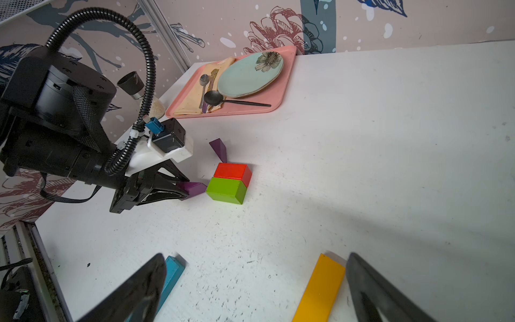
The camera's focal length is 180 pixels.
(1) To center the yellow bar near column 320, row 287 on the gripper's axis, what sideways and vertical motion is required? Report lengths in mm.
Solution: right 70 millimeters, down 119 millimeters
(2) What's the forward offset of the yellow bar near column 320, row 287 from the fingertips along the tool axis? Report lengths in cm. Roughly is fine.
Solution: about 6 centimeters
